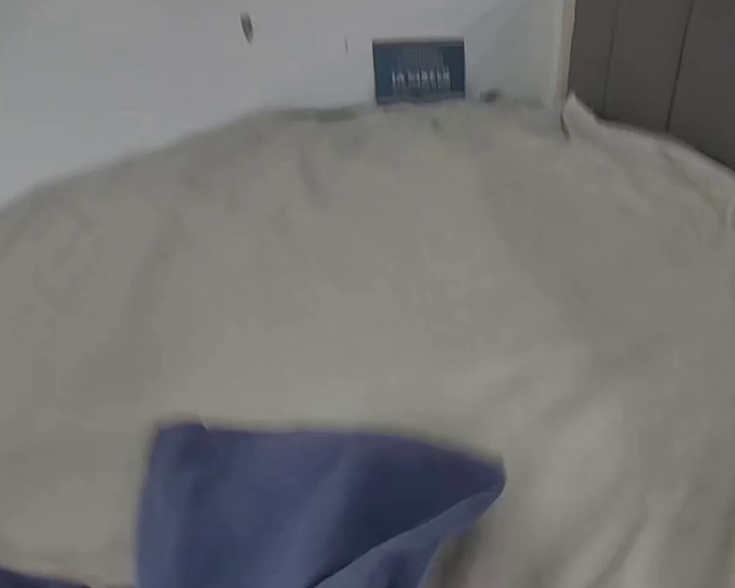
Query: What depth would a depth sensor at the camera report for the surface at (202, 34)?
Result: Roughly 75.8 cm
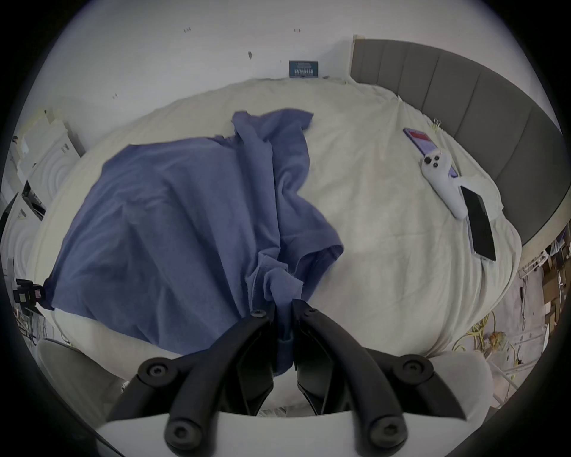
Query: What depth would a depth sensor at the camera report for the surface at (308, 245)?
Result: Roughly 14.8 cm
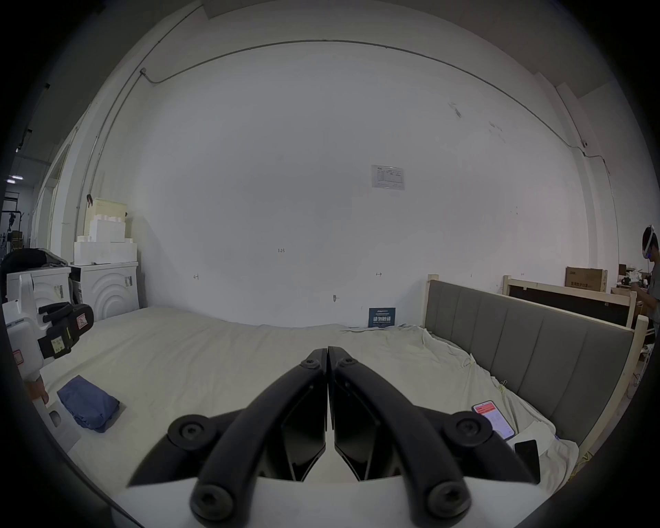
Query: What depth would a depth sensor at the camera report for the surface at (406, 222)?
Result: Roughly 118.1 cm
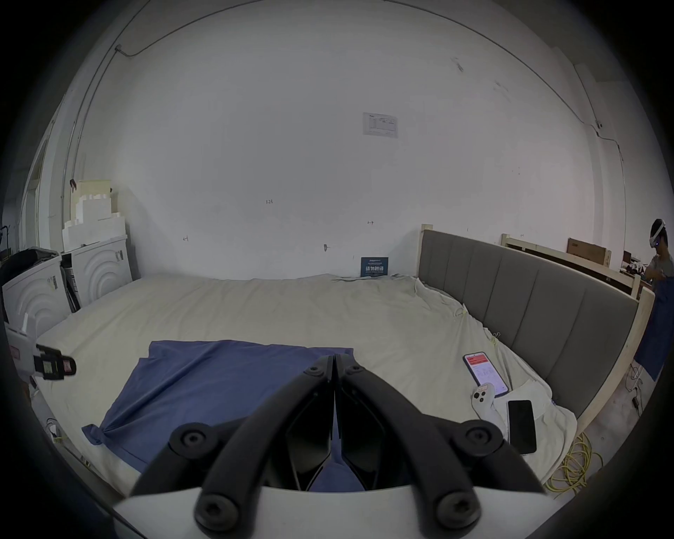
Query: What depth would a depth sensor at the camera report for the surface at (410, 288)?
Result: Roughly 96.2 cm
